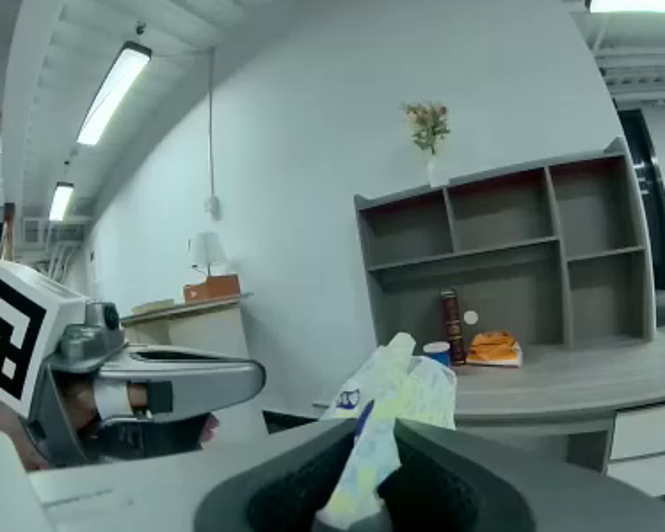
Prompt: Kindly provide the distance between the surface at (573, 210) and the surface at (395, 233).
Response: about 62.2 centimetres

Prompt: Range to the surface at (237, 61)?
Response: about 161.8 centimetres

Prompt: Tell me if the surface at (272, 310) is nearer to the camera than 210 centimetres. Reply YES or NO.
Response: YES

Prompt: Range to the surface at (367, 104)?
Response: about 106.6 centimetres

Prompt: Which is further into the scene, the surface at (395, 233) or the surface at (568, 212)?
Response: the surface at (395, 233)

